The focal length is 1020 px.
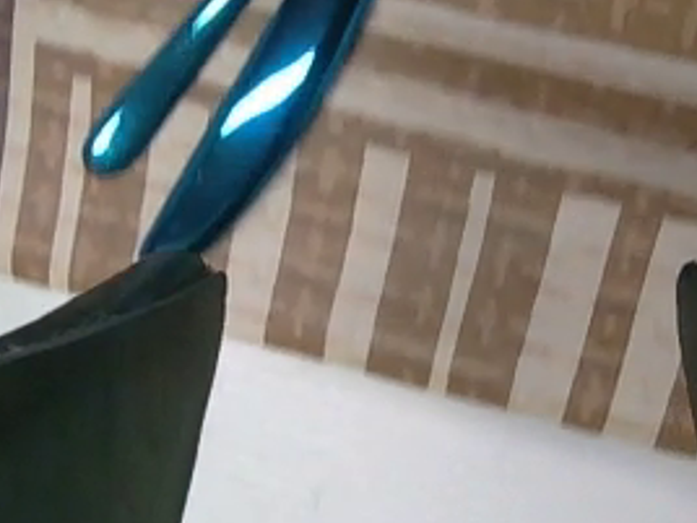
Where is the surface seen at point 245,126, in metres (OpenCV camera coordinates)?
(-0.021, -0.028, 0.214)

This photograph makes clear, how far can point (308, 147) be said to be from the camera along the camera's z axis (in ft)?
0.710

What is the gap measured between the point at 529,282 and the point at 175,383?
0.334ft

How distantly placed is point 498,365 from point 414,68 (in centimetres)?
6.7

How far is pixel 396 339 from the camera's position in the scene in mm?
228

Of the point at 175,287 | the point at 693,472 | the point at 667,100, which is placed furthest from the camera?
the point at 693,472

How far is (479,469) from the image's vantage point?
23.7 cm

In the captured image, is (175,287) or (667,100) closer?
(175,287)

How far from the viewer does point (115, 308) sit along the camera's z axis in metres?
0.118

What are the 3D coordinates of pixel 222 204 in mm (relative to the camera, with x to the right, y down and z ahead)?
(-27, -13, 223)

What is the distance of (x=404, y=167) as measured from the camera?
21.3 cm

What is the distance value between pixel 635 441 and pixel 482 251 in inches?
2.14

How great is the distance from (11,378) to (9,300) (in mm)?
160

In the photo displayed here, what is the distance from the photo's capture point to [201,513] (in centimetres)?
26.2

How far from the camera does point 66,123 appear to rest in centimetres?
22.7

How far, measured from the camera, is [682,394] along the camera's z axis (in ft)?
0.709

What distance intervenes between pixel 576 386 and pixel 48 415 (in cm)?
14.8

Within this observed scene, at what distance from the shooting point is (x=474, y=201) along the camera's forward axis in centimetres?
21.2

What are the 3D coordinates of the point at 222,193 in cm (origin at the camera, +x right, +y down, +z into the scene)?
(-2.6, -1.5, 22.2)

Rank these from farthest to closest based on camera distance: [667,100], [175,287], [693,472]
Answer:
1. [693,472]
2. [667,100]
3. [175,287]

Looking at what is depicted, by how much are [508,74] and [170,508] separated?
10.8 centimetres

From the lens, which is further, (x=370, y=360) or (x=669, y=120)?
(x=370, y=360)
